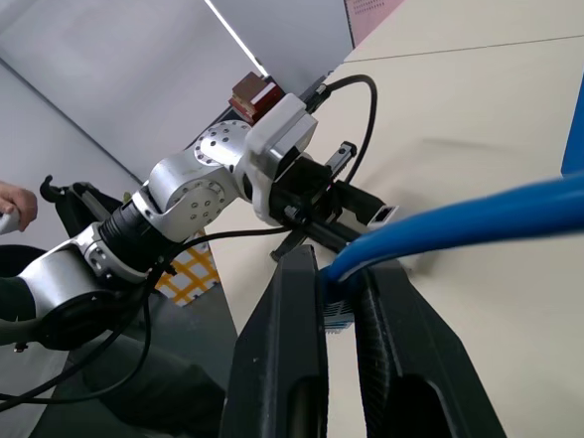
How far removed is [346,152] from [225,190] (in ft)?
0.336

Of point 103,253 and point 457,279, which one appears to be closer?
point 457,279

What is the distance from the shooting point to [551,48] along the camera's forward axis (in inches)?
12.87

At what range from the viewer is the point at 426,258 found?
0.849ft

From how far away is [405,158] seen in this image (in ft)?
1.160

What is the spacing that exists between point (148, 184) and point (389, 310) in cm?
28.7

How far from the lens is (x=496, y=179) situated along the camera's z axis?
268 mm

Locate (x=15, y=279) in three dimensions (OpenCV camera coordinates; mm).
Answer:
(-217, 48, 302)

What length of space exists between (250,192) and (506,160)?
0.616 ft

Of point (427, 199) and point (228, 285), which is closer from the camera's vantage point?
point (427, 199)

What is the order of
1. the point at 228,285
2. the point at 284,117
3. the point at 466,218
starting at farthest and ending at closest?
the point at 228,285
the point at 284,117
the point at 466,218

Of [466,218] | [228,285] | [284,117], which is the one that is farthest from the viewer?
[228,285]

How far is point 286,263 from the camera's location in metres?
0.082

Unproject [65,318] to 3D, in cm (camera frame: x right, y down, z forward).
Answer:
(-18.1, 7.9, 30.8)

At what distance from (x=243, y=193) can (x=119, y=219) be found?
0.106 meters

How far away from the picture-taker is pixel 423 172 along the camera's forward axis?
324 millimetres

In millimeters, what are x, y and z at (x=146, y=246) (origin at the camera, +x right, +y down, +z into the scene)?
(-121, 23, 324)

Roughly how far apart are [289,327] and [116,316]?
0.321 metres

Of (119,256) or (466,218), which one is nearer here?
(466,218)

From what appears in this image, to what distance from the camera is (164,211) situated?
0.306m

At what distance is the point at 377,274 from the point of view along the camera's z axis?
0.253ft

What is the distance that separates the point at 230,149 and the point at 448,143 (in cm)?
18.1

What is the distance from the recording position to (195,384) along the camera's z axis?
835 mm
